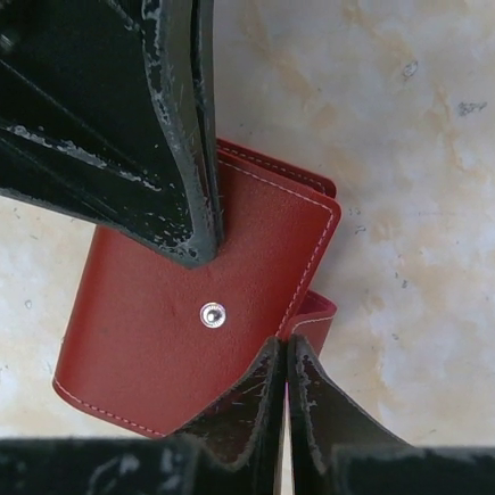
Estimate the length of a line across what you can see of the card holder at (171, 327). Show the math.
Physical size: about 8.8 cm
Edges: (88, 256), (325, 335)
Apparent size = sqrt((325 - 88)^2 + (335 - 256)^2) = 250 px
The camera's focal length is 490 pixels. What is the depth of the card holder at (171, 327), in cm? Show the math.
Distance from the camera = focal length * physical size / apparent size = 490 * 8.8 / 250 = 17.2 cm
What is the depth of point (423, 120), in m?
0.17
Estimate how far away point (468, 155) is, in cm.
17.8
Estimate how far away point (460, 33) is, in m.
0.17
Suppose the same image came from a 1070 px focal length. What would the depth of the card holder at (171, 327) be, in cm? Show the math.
Distance from the camera = focal length * physical size / apparent size = 1070 * 8.8 / 250 = 37.7 cm
